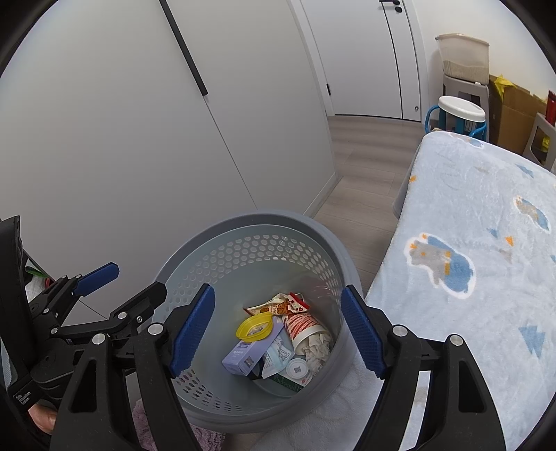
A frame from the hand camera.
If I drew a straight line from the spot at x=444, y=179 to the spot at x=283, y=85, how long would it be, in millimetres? About 567 millimetres, straight-line.
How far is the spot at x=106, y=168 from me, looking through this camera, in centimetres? It's 29.0 centimetres away.
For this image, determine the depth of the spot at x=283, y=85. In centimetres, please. That's 57.1 centimetres.
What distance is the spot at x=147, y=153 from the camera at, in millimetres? I'd say 351 millimetres.
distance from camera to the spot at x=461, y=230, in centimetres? 18.2 centimetres or so.
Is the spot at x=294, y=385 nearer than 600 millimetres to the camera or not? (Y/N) Y.
